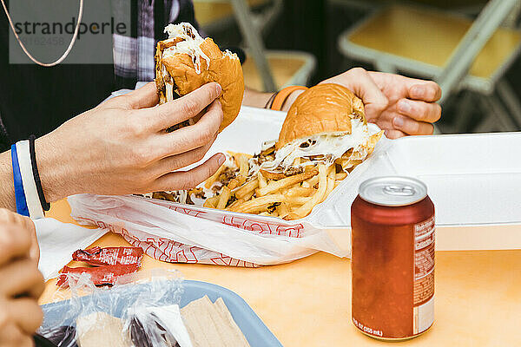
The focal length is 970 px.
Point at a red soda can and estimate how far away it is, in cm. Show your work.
Position in the image: (392, 258)
Opposite edges: (392, 177), (392, 338)
Span in pixels = 338 − 177 = 161 px
Actual span ≈ 11.8 cm
Depth = focal length × actual span / span in pixels = 970 × 11.8 / 161 = 71.1 cm
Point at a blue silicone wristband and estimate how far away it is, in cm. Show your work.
Position in the image: (18, 185)
Opposite edges: (12, 145), (23, 215)
Span in pixels = √((23 − 12)² + (215 − 145)²) = 71 px
Actual span ≈ 6.4 cm
Depth = focal length × actual span / span in pixels = 970 × 6.4 / 71 = 87.4 cm
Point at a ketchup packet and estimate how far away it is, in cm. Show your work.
Position in the image: (99, 273)
Opposite edges: (58, 278), (138, 269)
Span in pixels = √((138 − 58)² + (278 − 269)²) = 81 px
Actual span ≈ 6.8 cm
Depth = focal length × actual span / span in pixels = 970 × 6.8 / 81 = 81.4 cm
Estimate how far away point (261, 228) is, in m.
0.839
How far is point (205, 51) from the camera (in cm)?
86.1
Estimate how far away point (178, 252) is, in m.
0.868
